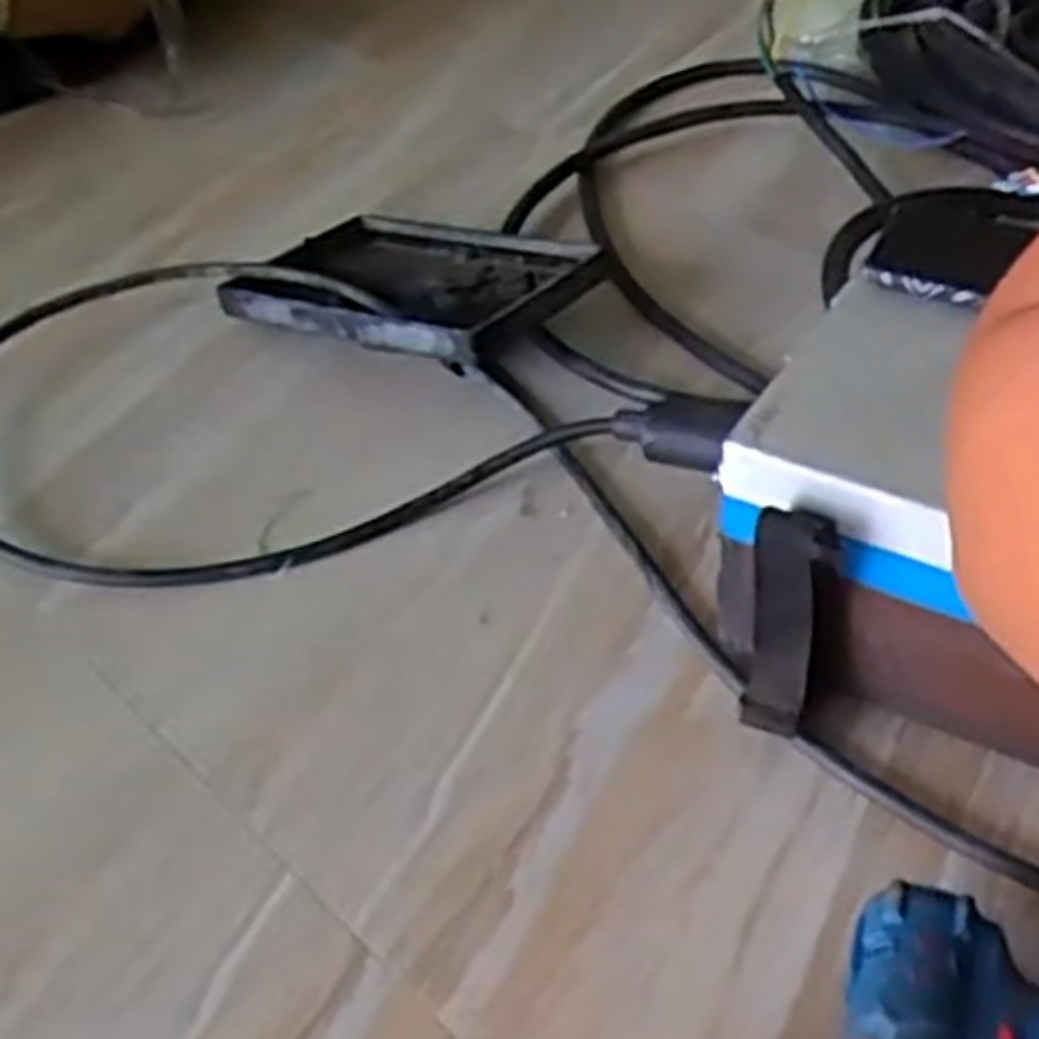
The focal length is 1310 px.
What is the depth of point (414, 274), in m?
0.936
